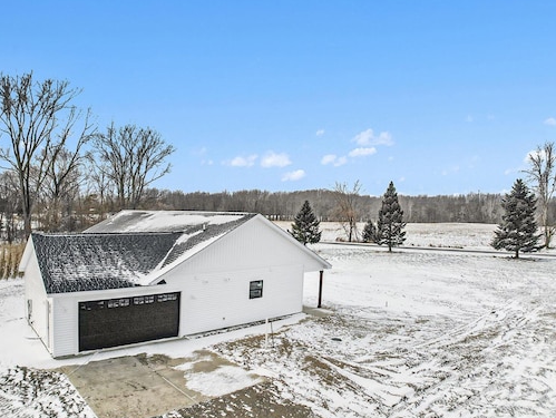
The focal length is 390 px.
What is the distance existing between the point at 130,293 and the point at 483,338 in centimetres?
1187

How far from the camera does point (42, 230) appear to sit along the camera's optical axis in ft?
118

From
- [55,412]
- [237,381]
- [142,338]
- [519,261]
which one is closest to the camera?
[55,412]

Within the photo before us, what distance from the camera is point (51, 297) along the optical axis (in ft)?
34.3

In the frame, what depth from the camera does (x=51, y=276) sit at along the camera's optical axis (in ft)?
36.6

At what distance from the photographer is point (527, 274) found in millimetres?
26131

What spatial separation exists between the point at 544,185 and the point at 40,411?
1917 inches

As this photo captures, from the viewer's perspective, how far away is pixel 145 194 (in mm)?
46508

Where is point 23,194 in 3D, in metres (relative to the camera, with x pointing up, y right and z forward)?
(0.94, -17.86, 28.62)

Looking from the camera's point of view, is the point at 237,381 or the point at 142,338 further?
the point at 142,338

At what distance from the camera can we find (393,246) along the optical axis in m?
42.9

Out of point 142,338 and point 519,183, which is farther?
point 519,183

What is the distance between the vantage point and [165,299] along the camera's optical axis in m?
12.5

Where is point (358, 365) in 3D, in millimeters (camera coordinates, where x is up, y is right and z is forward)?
(-4406, 2263, 10672)

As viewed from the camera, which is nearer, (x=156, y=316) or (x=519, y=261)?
(x=156, y=316)

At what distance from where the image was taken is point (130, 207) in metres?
41.6

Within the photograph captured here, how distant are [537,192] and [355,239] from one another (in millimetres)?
22113

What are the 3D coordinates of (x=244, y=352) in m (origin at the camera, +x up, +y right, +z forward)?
(-4.29, -0.99, 11.46)

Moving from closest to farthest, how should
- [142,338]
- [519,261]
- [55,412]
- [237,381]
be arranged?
[55,412] < [237,381] < [142,338] < [519,261]

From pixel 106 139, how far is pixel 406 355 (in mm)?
37605

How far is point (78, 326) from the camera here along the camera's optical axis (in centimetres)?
1108

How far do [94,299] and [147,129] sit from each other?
109 ft

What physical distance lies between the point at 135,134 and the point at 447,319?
35891 millimetres
